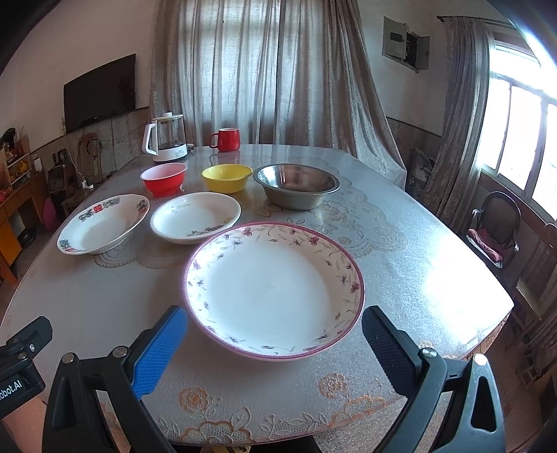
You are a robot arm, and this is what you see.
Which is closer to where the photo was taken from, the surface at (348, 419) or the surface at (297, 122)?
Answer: Going with the surface at (348, 419).
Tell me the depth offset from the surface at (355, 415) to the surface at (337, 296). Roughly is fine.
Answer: The surface at (337, 296) is farther by 10 centimetres.
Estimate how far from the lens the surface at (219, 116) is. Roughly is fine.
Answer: 163 centimetres from the camera.
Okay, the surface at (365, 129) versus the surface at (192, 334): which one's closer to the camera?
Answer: The surface at (192, 334) is the nearer one.
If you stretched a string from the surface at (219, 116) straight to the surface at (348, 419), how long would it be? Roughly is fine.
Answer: ~205 centimetres
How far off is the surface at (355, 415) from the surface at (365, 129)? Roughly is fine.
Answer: It comes to 208 centimetres.
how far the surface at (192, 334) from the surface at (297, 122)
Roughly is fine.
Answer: Somewhere around 196 centimetres.
